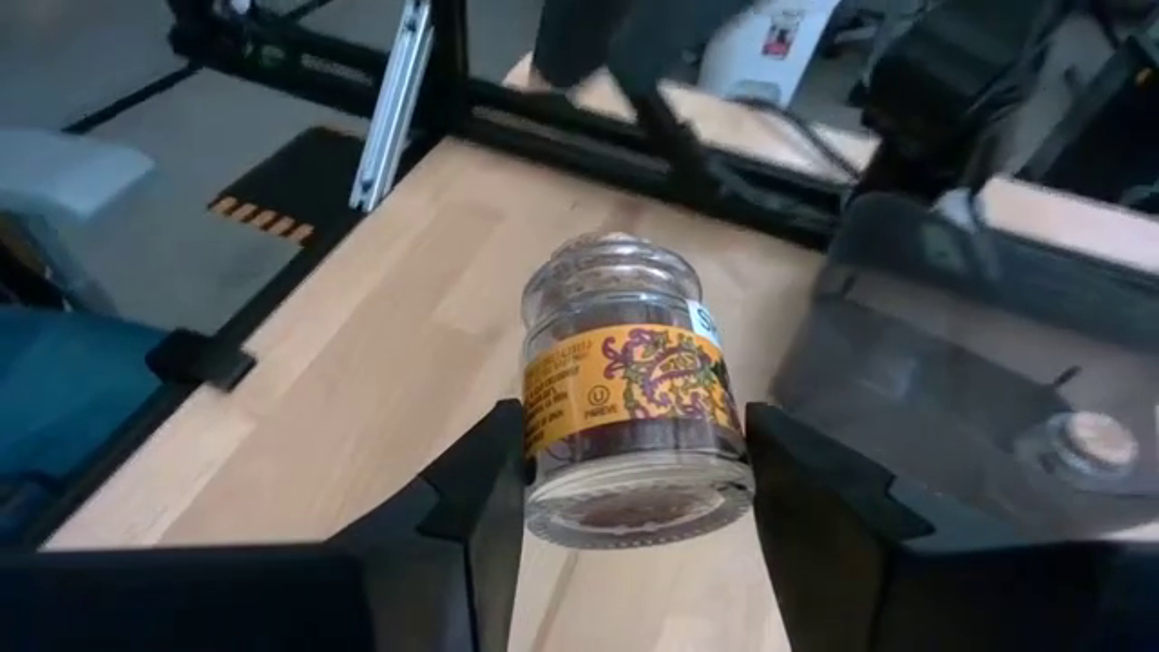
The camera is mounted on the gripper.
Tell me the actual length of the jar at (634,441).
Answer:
6.1cm
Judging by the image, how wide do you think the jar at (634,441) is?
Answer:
3.7cm
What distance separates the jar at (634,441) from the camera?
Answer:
9.1cm
